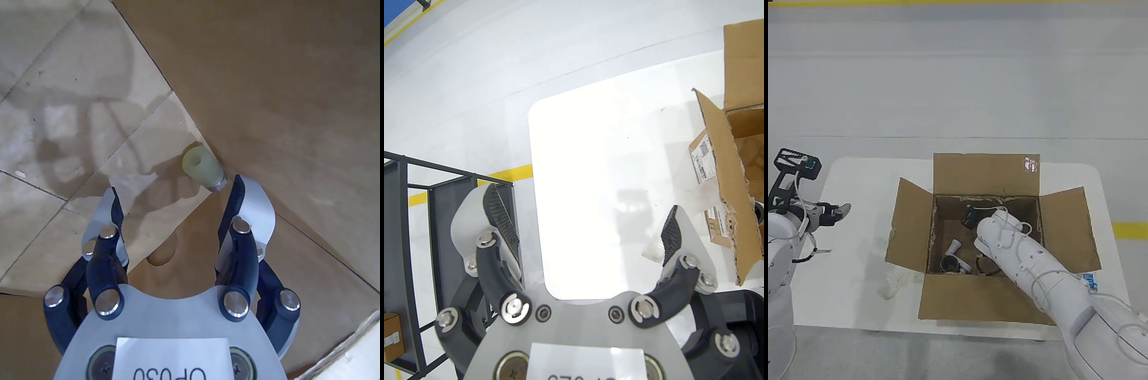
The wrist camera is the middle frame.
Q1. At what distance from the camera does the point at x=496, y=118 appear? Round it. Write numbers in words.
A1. one hundred thirty-seven centimetres

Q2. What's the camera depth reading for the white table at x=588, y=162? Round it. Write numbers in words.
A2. forty-eight centimetres

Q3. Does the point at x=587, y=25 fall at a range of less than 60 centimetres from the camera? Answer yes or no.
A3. no

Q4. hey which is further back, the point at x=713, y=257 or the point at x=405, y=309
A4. the point at x=405, y=309

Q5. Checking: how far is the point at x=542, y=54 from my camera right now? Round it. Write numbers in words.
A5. one hundred thirty-four centimetres

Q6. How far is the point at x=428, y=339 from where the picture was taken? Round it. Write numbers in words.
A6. one hundred thirty-five centimetres

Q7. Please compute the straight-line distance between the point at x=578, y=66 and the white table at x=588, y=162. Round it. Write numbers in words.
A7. one hundred twelve centimetres

